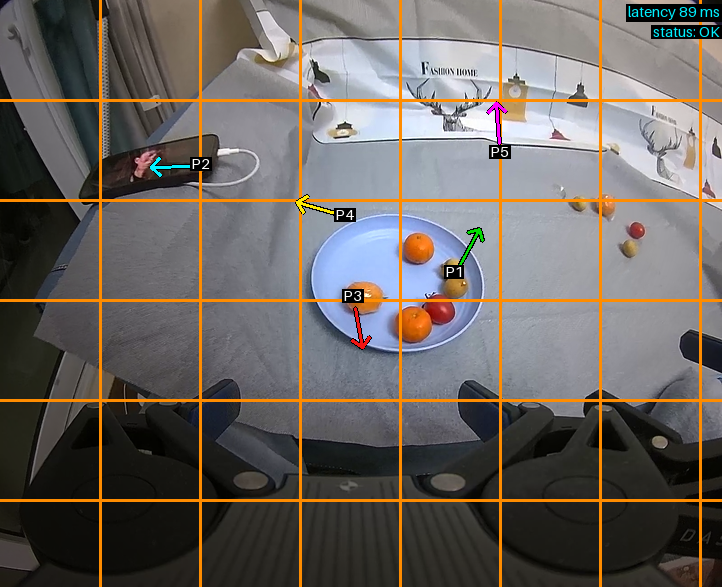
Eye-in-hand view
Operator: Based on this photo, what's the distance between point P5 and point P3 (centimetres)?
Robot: 63.6
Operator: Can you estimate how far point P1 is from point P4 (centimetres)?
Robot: 27.0
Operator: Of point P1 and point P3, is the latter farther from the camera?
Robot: No
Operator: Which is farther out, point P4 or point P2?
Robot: point P4
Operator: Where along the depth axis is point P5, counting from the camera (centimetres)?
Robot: 60.6
